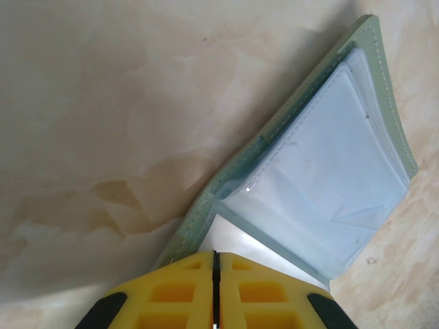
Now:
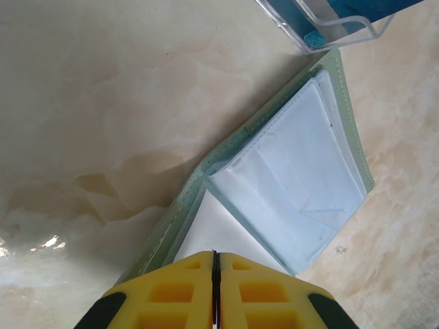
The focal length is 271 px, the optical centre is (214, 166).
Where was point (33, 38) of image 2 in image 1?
[45, 14]
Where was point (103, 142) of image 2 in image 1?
[125, 144]
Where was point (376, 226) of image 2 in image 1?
[410, 236]
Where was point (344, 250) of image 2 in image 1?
[375, 261]
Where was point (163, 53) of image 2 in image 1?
[200, 38]
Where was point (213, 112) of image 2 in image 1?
[252, 110]
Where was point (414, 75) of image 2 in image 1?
out of view
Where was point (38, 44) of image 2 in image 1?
[52, 22]
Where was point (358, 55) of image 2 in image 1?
[414, 46]
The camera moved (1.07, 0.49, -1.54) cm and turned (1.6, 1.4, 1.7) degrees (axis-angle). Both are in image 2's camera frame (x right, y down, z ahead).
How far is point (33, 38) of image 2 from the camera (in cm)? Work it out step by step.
Same point in image 1: (45, 14)
Lens distortion: small
Corrected for the turn = (45, 14) rotated by (-1.6, -1.4, -1.7) degrees = (34, 27)
Disparity in y = 27 − 38 = -11 px
Pixels from centre = 27 − 166 = -139 px
Depth = (focal length × move down − pixels from centre × move ahead) / disparity = (271 × 0.49 − (-139) × (-1.54)) / (-11) = (132.79 − 214.06) / (-11) = -81.27 / (-11) = 7.4 cm
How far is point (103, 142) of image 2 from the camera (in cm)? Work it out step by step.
Same point in image 1: (125, 144)
Lens distortion: small
Corrected for the turn = (125, 144) rotated by (-1.6, -1.4, -1.7) degrees = (117, 154)
Disparity in x = 117 − 103 = 14 px
Pixels from centre = 117 − 214 = -97 px
Depth = (focal length × move right − pixels from centre × move ahead) / disparity = (271 × 1.07 − (-97) × (-1.54)) / 14 = (289.97 − 149.38) / 14 = 140.59 / 14 = 10.0 cm
